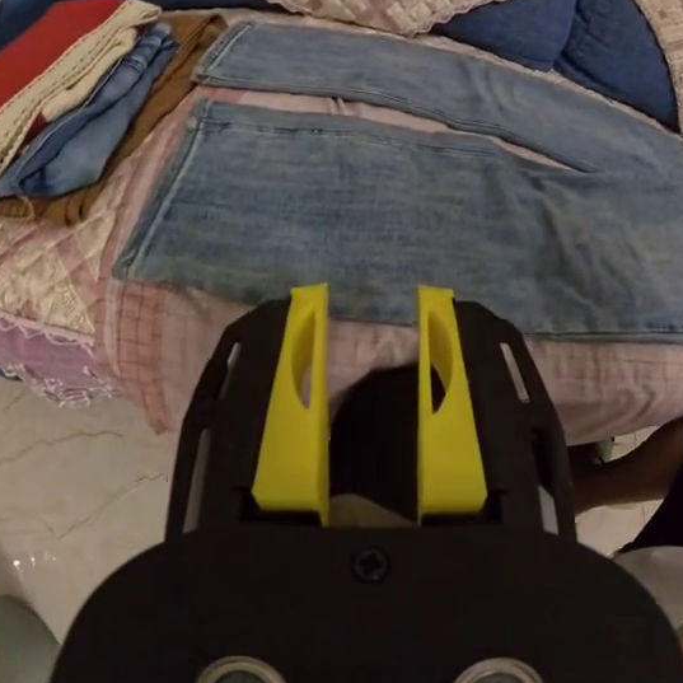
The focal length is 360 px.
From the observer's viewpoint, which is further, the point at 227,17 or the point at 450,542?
the point at 227,17

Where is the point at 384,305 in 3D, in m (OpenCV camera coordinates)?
(0.048, -0.039, 0.391)

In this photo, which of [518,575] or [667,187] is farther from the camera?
[667,187]

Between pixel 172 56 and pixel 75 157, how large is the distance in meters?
0.32

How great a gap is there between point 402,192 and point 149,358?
0.38 meters

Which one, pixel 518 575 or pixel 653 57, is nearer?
pixel 518 575

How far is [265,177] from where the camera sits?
1.415 feet

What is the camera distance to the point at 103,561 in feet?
3.11

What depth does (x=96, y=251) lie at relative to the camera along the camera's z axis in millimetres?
390

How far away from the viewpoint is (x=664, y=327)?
41.6 cm

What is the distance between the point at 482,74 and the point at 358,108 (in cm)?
37.5

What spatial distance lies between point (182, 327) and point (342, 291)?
184mm

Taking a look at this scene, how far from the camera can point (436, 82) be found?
22.29 inches

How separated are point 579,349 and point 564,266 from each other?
118mm

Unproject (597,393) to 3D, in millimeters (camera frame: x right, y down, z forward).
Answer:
(360, 86, 430)

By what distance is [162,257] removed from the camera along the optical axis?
373 mm

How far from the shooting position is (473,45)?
669mm

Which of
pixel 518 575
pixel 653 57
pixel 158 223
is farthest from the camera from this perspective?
pixel 653 57

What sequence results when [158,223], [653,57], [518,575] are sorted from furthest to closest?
[653,57]
[158,223]
[518,575]

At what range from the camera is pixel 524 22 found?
22.65 inches

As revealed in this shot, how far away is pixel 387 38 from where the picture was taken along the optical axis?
62.0cm

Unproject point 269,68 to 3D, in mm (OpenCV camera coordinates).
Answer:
(-143, -480, 514)

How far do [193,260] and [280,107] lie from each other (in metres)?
0.30
